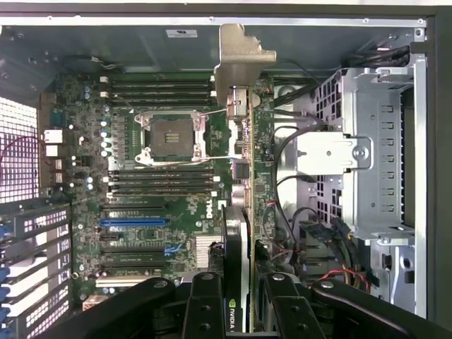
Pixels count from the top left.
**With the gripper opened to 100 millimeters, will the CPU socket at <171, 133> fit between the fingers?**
yes

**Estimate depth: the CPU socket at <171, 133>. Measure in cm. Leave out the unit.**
38.6

